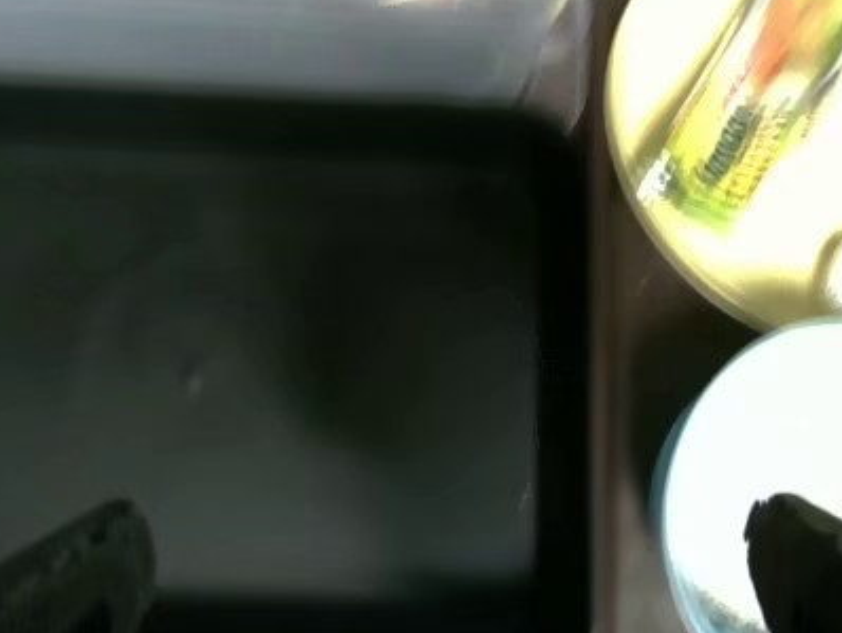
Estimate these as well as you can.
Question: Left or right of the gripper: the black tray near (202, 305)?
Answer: left

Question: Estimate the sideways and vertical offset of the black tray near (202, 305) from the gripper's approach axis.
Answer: left: 0.088 m, down: 0.043 m

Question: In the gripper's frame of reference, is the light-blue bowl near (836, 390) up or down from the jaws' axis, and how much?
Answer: down: 0.071 m

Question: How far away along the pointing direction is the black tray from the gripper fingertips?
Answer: 0.150 m

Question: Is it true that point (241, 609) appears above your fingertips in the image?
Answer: no

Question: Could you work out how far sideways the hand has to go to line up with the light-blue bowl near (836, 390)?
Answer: right: 0.144 m

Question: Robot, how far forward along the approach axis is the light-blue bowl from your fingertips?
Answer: 0.138 m

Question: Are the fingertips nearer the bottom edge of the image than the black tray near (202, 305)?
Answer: yes

